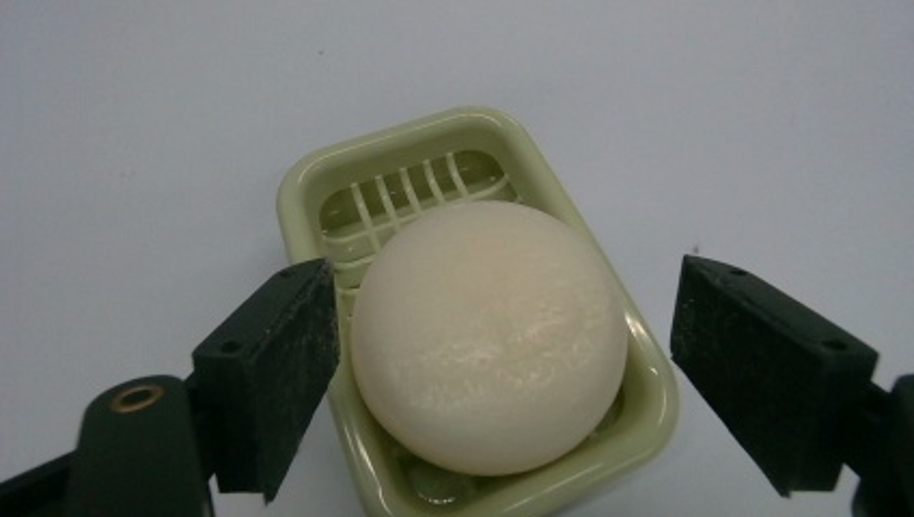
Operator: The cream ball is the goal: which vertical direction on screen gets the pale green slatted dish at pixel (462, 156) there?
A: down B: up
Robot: A
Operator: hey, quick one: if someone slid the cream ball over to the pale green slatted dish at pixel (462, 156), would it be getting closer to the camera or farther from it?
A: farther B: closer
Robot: A
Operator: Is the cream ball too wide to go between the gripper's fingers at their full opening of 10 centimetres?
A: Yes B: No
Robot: B
